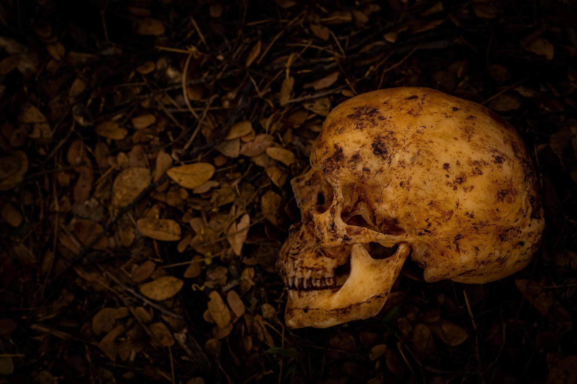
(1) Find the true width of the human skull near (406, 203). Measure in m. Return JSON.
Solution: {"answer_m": 0.145}
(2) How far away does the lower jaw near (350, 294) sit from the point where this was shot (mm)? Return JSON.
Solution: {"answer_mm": 296}
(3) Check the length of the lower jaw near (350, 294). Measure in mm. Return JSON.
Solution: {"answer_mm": 101}
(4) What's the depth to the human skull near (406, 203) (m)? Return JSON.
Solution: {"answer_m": 0.279}
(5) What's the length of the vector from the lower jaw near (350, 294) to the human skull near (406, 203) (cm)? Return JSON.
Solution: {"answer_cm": 7.4}
